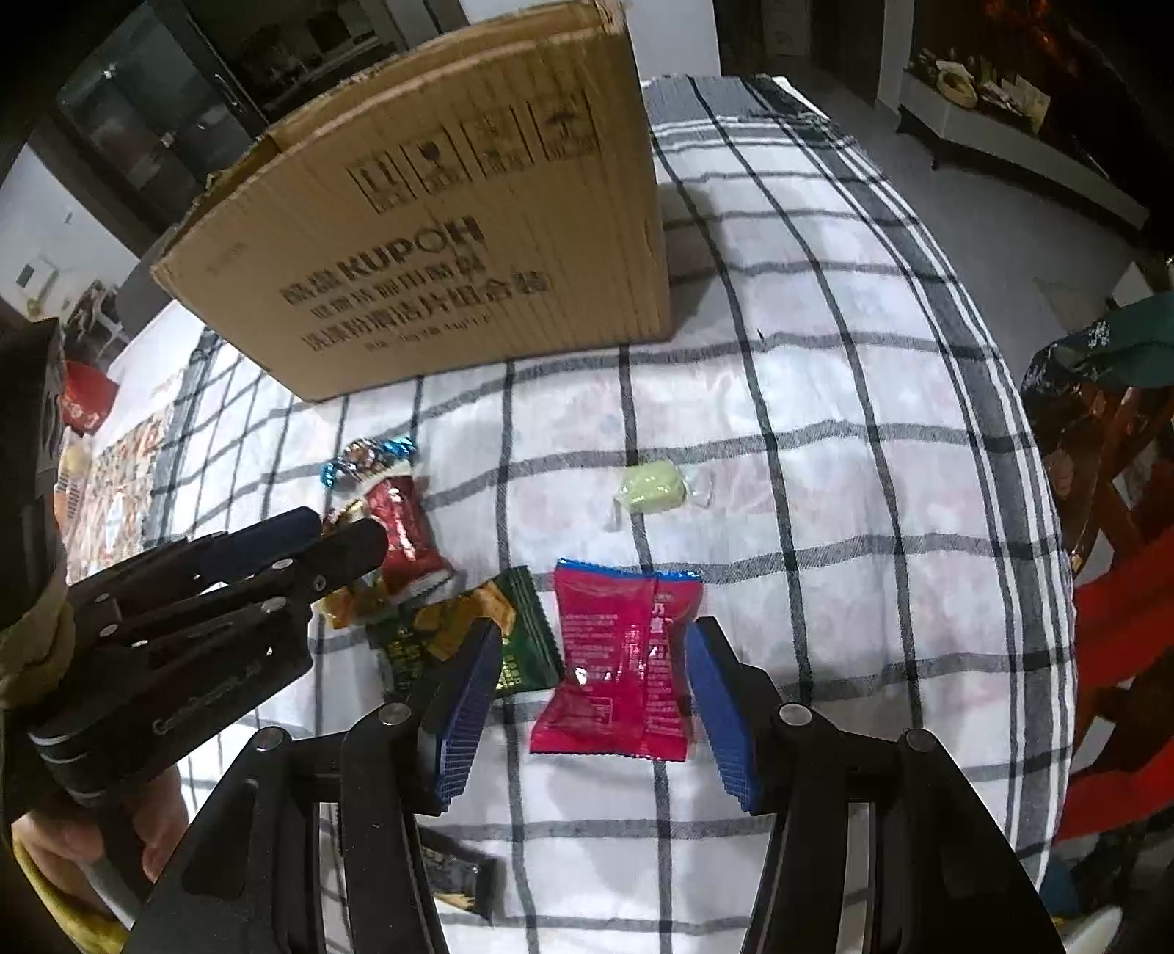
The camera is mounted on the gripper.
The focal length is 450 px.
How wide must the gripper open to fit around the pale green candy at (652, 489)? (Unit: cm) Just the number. 2.9
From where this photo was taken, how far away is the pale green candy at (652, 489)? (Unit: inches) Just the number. 7.2
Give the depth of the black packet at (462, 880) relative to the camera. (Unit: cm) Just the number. 14.2
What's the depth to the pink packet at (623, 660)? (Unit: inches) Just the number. 5.8
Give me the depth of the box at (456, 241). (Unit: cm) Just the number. 14.2
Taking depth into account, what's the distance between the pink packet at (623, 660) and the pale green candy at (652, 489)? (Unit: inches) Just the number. 2.8
